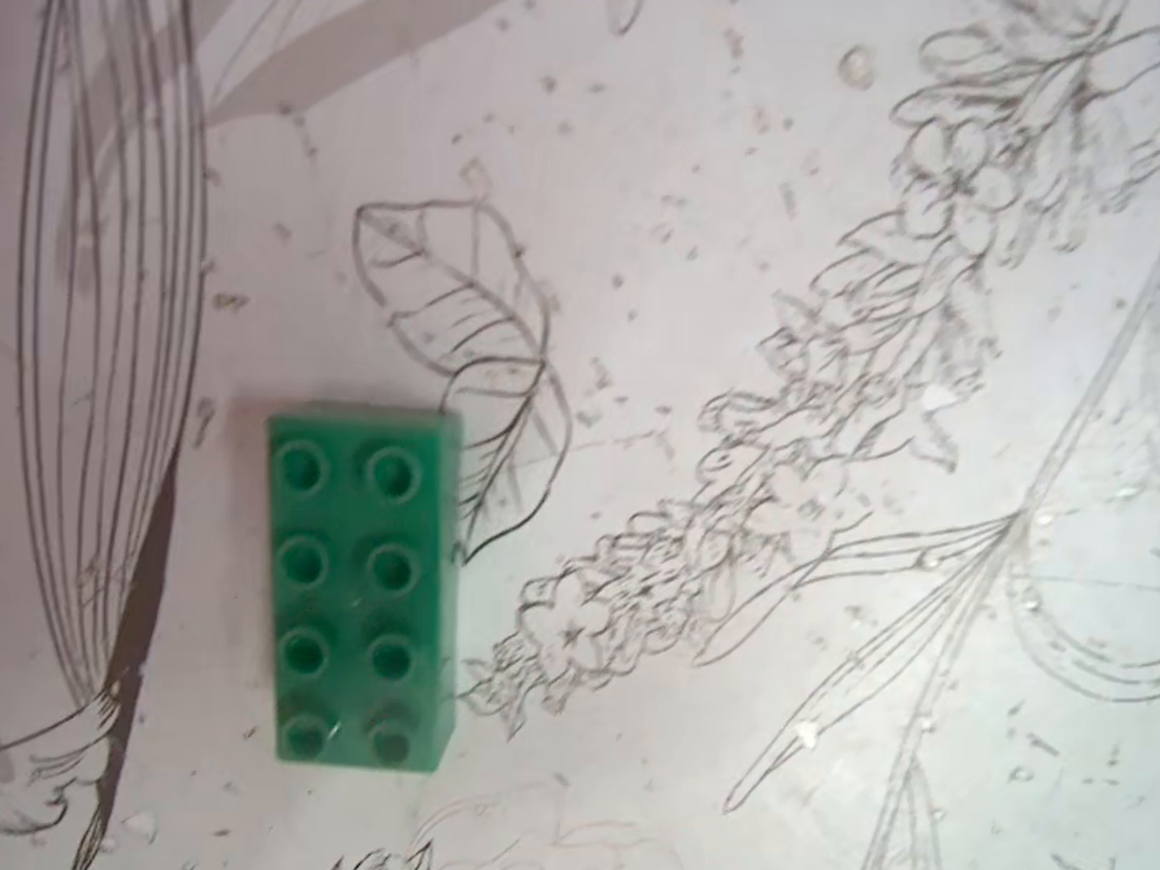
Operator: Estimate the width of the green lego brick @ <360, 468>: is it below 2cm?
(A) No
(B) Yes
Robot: A
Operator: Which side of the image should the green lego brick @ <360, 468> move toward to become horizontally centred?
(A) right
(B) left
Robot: A
